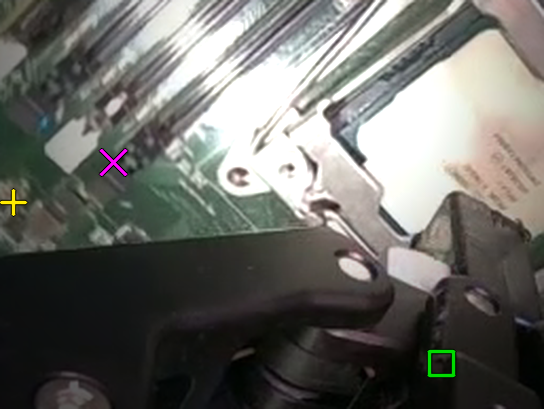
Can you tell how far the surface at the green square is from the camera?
~9.8 cm.
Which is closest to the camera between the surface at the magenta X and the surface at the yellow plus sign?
The surface at the magenta X.
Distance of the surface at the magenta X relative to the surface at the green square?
~10.4 cm.
